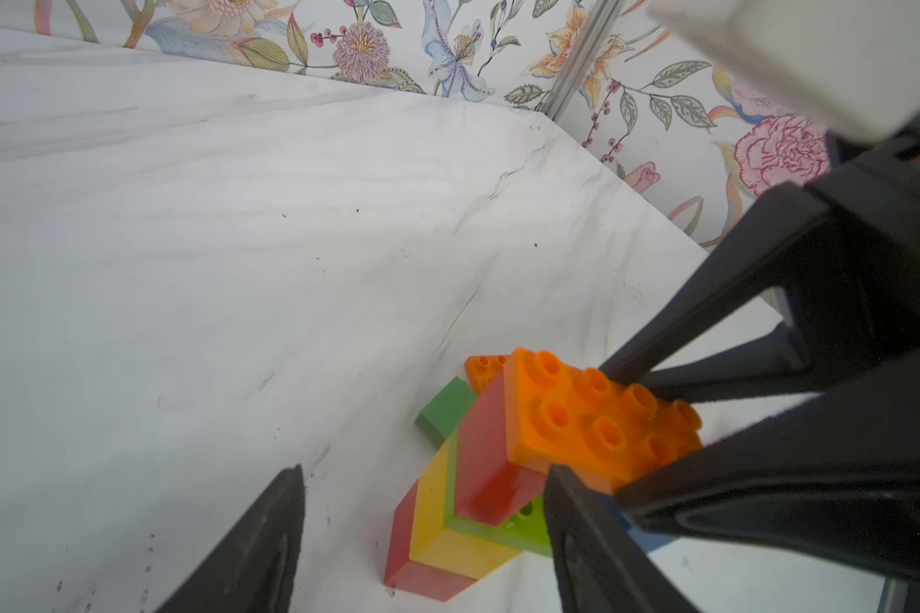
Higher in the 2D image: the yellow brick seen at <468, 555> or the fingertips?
The fingertips.

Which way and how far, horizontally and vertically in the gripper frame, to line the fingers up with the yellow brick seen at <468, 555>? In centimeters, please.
Right by 1.5 centimeters, down by 6.0 centimeters.

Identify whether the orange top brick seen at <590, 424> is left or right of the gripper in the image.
Right.

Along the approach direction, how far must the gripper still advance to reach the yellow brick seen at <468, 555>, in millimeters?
18 millimeters.

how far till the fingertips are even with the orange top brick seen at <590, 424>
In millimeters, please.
11 millimeters.

